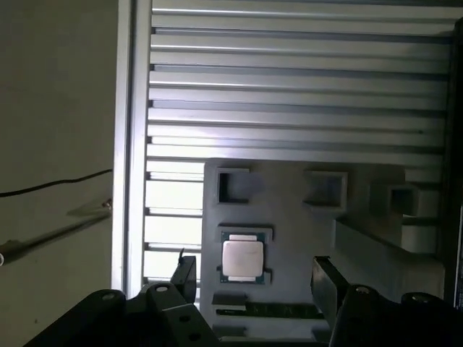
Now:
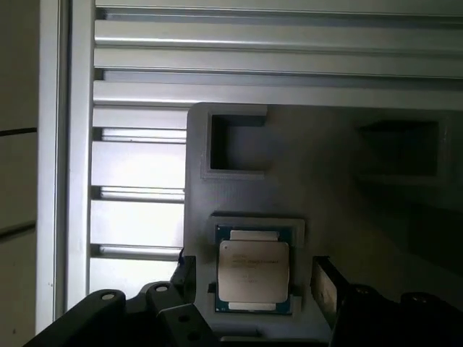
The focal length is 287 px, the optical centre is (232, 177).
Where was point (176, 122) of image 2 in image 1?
[197, 169]
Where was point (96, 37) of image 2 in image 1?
[149, 118]
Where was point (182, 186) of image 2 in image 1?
[201, 207]
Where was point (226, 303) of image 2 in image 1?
[227, 276]
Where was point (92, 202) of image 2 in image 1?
[145, 217]
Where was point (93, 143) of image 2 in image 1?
[146, 181]
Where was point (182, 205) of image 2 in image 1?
[201, 219]
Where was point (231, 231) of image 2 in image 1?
[230, 235]
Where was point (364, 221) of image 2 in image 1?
[309, 229]
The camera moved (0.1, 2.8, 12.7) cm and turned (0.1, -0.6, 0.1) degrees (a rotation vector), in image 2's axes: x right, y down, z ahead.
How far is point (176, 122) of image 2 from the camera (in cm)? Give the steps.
Same point in image 1: (197, 169)
Lens distortion: small
Without the rotation = (197, 169) rotated by (-0.1, 0.6, -0.1) degrees = (200, 170)
Shift in y = 170 - 122 = 48 px
Pixels from centre = 170 - 177 = -7 px
Depth = (focal length × move down - pixels from centre × move ahead) / shift = (287 × 2.8 - (-7) × 12.7) / 48 = (803.6 - (-88.9)) / 48 = 892.5 / 48 = 18.6 cm
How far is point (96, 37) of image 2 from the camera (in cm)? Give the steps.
Same point in image 1: (149, 118)
Lens distortion: small
Without the rotation = (149, 118) rotated by (-0.1, 0.6, -0.1) degrees = (152, 119)
Shift in y = 119 - 37 = 82 px
Pixels from centre = 119 - 177 = -58 px
Depth = (focal length × move down - pixels from centre × move ahead) / shift = (287 × 2.8 - (-58) × 12.7) / 82 = (803.6 - (-736.6)) / 82 = 1540.2 / 82 = 18.8 cm
